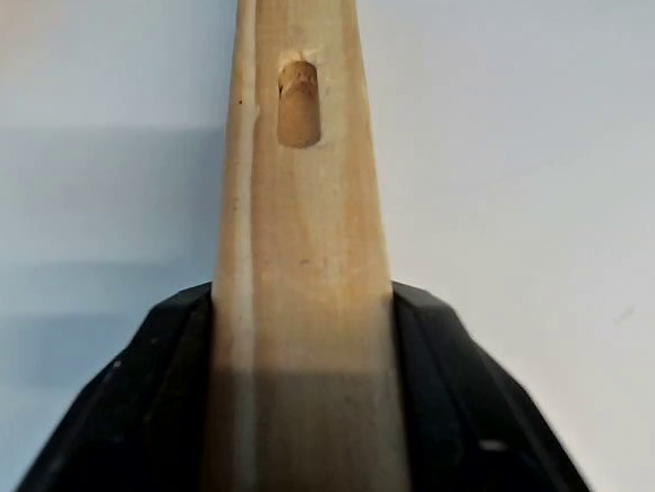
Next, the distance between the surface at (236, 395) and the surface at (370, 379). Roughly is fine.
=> approx. 3 cm
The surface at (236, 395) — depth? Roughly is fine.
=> approx. 7 cm
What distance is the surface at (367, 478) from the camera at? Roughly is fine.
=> approx. 6 cm
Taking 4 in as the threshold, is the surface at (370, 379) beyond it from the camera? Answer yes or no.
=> no
